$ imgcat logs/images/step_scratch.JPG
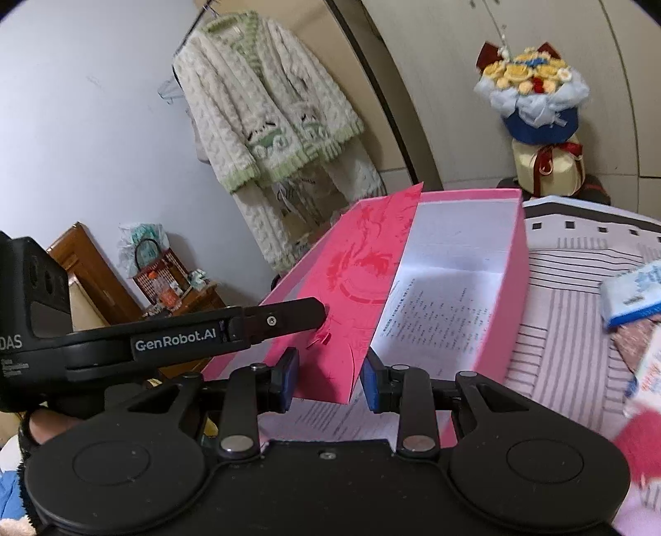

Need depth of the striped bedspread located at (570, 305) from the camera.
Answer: Around 25 centimetres
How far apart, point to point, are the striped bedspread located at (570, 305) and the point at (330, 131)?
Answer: Around 99 centimetres
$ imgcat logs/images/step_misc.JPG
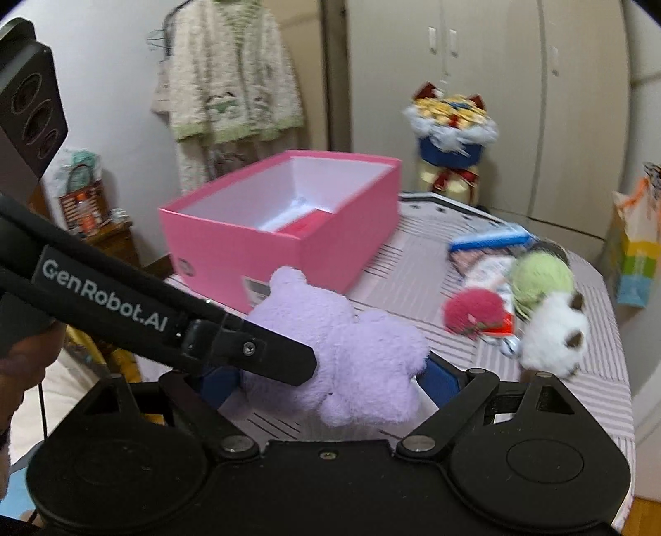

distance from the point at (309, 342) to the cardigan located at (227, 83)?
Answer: Around 114 centimetres
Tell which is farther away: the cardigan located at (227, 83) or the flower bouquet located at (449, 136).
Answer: The cardigan
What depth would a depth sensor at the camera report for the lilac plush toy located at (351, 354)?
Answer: Around 13 centimetres
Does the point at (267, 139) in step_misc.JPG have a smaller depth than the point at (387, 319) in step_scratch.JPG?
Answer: No
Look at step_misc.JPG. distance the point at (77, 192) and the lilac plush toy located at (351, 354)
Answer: Around 146 centimetres
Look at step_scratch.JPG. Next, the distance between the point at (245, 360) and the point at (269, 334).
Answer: Around 15 centimetres
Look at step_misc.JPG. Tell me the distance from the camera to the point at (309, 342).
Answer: Around 13 centimetres
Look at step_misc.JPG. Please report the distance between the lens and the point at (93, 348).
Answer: Around 86 centimetres
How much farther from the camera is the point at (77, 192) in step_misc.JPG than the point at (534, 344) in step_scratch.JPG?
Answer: 73 centimetres
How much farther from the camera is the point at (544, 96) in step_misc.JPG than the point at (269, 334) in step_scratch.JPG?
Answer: 53 centimetres
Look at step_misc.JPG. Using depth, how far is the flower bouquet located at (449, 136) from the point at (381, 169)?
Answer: Around 40 centimetres
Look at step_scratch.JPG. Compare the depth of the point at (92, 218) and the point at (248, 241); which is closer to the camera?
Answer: The point at (92, 218)
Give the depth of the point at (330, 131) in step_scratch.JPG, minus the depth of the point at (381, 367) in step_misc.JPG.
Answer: 89 centimetres
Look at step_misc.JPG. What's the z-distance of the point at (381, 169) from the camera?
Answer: Around 45 centimetres
